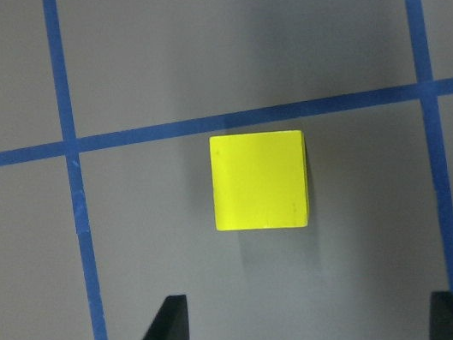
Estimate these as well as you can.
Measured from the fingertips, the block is 0.076 m away.
